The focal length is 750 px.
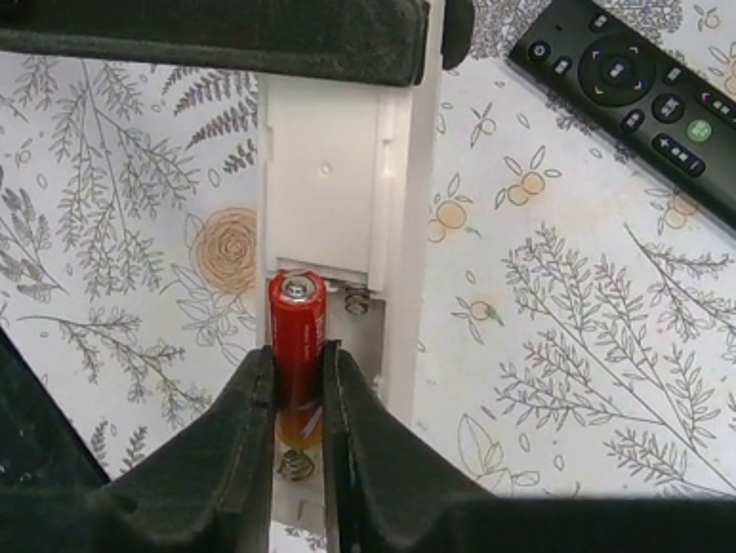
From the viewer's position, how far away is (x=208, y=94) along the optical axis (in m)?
0.348

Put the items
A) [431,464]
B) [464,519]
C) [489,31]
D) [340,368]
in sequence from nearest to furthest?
[464,519] < [431,464] < [340,368] < [489,31]

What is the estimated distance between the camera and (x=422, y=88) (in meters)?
0.127

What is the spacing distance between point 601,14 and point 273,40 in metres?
0.234

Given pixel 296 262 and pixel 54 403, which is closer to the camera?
pixel 296 262

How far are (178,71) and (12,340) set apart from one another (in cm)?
15.3

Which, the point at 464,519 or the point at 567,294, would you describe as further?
the point at 567,294

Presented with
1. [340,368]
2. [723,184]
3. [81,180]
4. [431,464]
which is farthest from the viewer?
[81,180]

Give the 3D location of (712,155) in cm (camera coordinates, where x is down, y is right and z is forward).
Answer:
(-4.7, 13.4, 30.2)

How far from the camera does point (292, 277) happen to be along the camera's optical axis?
0.139 meters

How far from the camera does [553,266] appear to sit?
0.320 meters

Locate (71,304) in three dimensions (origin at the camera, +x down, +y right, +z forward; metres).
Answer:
(0.013, -0.142, 0.349)

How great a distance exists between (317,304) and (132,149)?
0.817 feet

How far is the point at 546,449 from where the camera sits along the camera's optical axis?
1.033 feet

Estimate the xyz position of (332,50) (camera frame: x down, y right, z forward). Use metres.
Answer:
(-0.036, -0.006, 0.118)

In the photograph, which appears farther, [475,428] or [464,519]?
[475,428]

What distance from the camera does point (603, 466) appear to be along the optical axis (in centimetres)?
31.1

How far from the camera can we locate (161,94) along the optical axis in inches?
13.86

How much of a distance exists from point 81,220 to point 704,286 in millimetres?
278

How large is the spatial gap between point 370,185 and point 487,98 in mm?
215

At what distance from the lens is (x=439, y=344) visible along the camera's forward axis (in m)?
0.324

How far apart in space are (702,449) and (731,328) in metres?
0.049

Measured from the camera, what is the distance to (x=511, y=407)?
1.043ft
